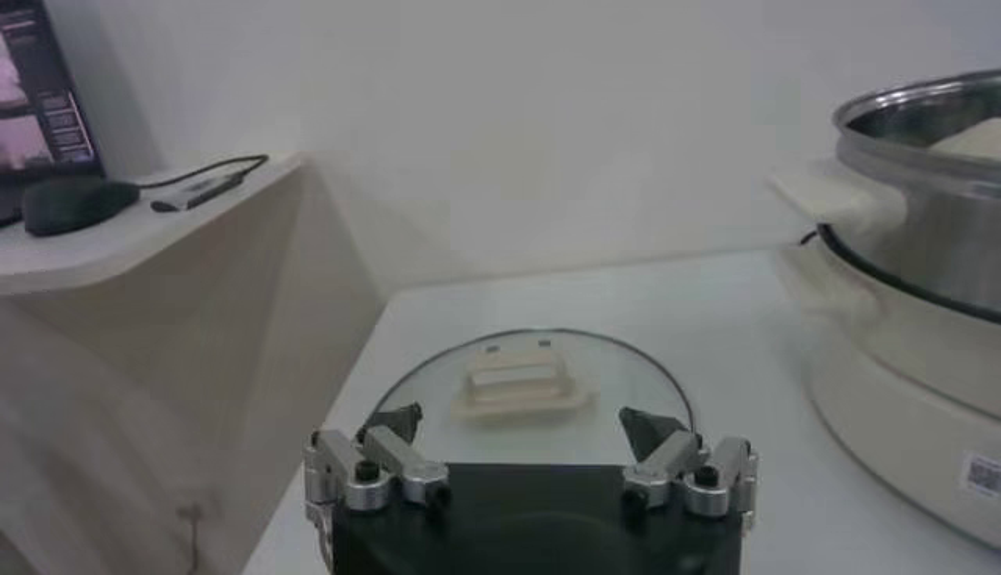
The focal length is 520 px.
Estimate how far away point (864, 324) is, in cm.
30.3
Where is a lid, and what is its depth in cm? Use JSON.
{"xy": [520, 394], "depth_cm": 41.4}
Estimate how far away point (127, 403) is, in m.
0.859
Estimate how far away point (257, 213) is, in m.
0.689
